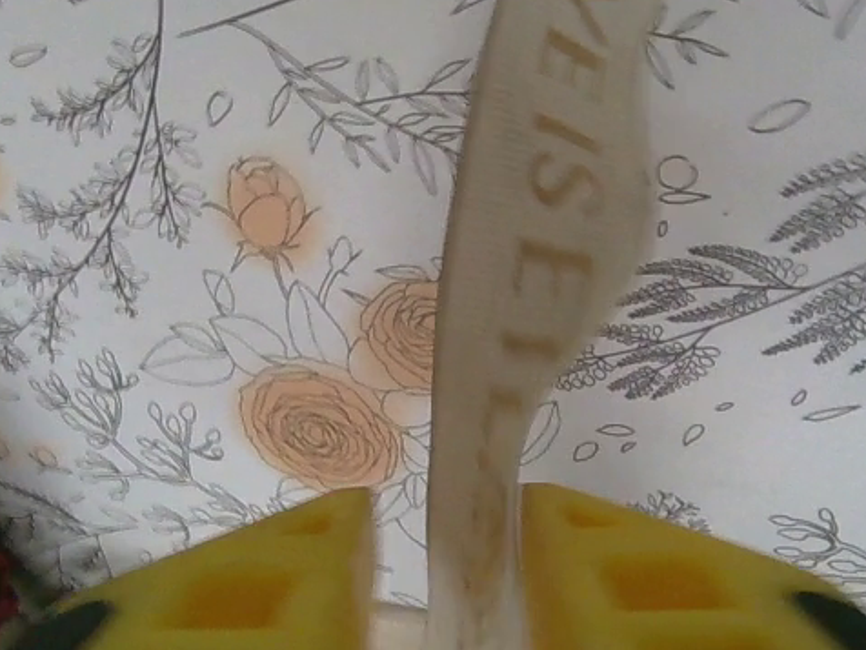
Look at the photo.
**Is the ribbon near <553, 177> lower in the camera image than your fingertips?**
No.

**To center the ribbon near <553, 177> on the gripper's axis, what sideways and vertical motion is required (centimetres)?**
right: 1.5, up: 3.8

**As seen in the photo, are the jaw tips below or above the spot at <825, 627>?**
Above.

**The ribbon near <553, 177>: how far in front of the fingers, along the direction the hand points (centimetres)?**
2.7

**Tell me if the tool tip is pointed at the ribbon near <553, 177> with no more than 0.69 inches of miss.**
No.

